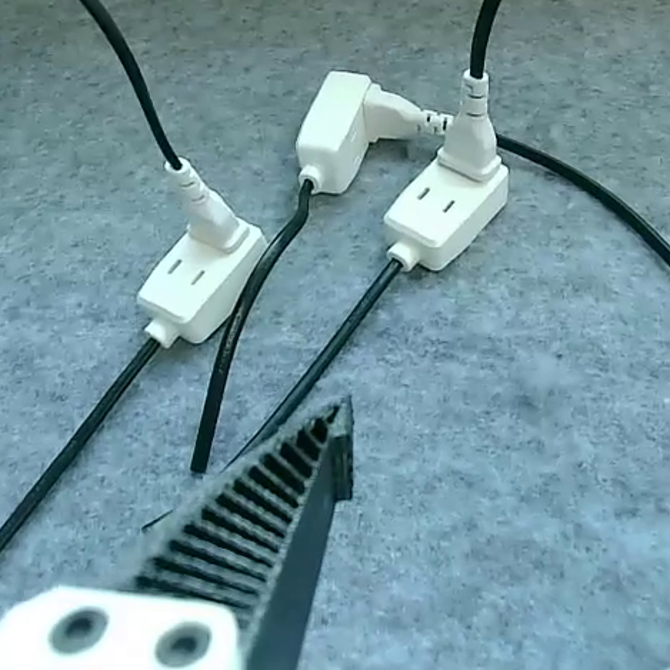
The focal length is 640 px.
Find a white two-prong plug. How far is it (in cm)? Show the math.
Position in the image: (193, 290)
Opposite edges: (186, 339), (219, 195)
Apparent size = √((219 − 186)² + (339 − 195)²) = 148 px
Actual size ≈ 5.4 cm
Distance from the camera = focal length × actual size / apparent size = 640 × 5.4 / 148 = 23.4 cm
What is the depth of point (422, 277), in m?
0.248
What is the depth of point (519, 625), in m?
0.180
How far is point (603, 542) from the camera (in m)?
0.189
